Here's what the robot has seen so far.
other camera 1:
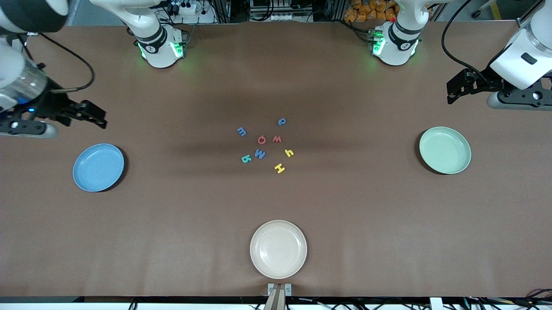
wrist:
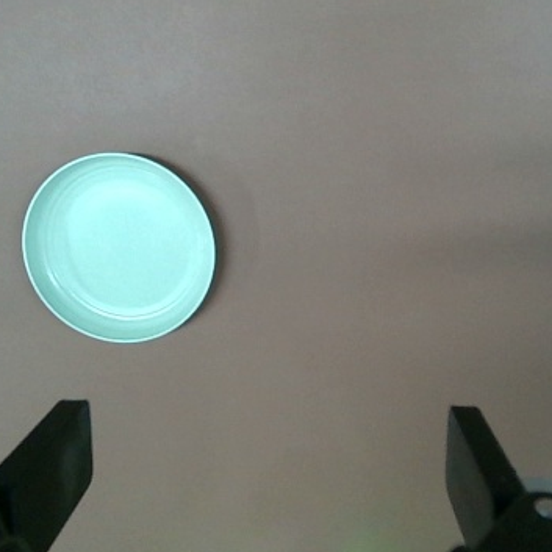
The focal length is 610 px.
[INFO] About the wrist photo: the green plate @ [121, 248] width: 201 millimetres.
